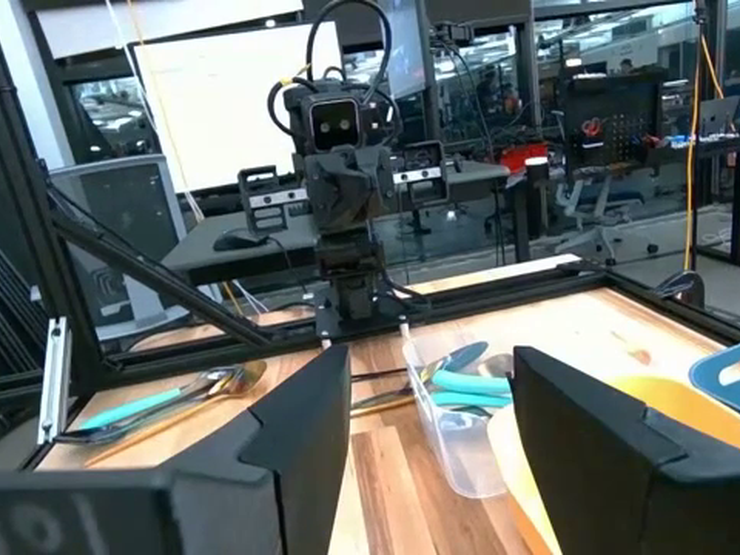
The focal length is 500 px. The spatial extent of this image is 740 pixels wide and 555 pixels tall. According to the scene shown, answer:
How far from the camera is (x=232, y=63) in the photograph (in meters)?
2.867

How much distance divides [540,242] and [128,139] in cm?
295.6

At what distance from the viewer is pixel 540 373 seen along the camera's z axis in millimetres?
88

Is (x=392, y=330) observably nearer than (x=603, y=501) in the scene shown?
No

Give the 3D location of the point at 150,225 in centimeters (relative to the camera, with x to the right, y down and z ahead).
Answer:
(-85.5, -20.2, 197.9)

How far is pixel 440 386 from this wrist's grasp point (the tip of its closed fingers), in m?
0.372

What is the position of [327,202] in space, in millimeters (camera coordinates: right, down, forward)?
(-35, -62, 420)

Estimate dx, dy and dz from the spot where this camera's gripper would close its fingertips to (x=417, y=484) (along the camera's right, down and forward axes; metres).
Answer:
(0.023, 0.148, 0.290)

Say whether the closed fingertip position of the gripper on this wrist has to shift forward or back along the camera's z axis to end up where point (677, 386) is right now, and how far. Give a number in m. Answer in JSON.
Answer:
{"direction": "forward", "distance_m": 0.221}

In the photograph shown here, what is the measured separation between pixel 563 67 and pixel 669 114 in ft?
4.789

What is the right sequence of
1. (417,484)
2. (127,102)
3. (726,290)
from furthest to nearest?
(127,102), (726,290), (417,484)

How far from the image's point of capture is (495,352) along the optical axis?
56.4cm

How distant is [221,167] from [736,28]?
13.688 feet

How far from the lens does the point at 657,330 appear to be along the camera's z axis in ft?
1.872

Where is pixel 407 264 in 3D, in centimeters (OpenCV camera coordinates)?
(28.8, -9.8, 375.1)

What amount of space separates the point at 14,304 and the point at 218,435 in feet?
10.165

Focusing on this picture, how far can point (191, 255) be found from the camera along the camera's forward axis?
110.6 centimetres

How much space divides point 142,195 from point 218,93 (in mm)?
1222

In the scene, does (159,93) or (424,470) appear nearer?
(424,470)

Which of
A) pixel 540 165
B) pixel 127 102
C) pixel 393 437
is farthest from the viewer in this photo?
pixel 127 102

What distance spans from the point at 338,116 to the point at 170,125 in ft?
9.321

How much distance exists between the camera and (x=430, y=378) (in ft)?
1.693

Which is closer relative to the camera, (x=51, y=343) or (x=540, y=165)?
(x=51, y=343)

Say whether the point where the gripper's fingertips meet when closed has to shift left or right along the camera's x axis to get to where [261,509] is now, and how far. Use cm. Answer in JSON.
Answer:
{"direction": "left", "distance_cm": 2.7}

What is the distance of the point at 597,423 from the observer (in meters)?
0.069

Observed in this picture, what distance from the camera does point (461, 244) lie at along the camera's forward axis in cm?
376.9

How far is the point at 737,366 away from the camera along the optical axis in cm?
37.7
